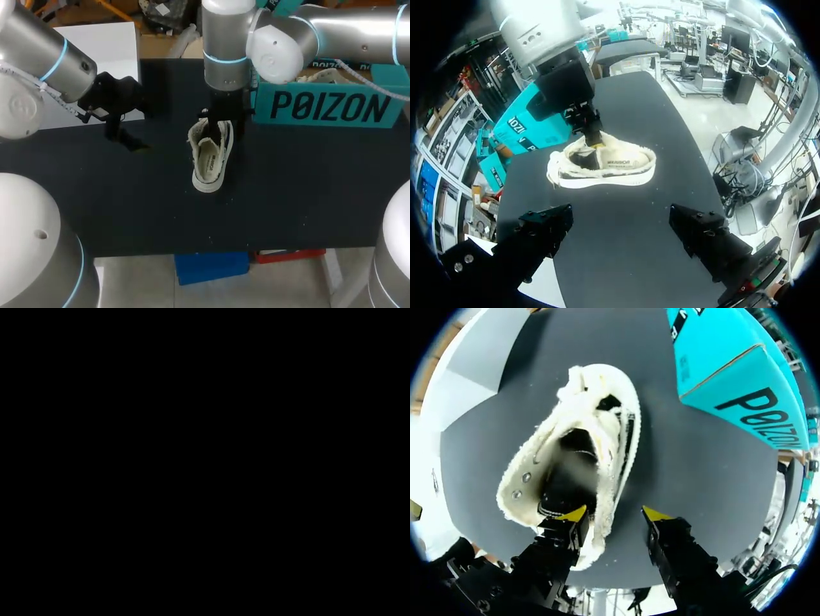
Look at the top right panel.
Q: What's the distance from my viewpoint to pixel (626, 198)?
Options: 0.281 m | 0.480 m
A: 0.281 m
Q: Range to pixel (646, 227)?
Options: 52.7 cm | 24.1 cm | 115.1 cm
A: 24.1 cm
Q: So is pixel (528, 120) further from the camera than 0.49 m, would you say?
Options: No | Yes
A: No
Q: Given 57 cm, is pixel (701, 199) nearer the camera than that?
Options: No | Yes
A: Yes
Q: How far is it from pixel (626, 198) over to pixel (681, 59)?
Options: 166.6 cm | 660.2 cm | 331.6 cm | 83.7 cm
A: 331.6 cm
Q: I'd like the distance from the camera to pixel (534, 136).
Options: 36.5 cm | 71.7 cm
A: 36.5 cm
